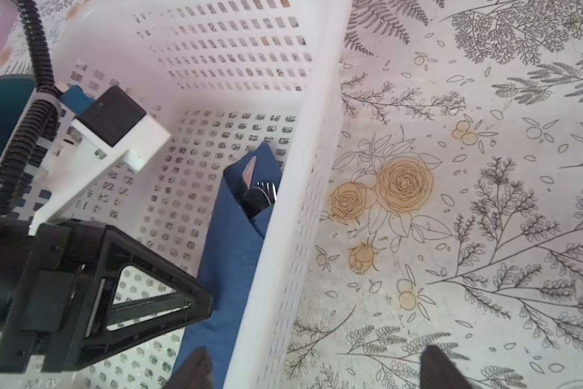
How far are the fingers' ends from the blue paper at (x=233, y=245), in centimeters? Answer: 16.6 cm
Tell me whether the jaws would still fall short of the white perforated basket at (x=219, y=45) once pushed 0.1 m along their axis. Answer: yes
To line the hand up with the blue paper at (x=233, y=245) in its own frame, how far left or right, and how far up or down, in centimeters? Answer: left by 5.6 cm, down by 7.0 cm
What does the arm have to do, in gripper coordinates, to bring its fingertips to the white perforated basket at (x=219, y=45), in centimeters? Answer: left by 7.3 cm, up by 4.6 cm, forward by 23.1 cm
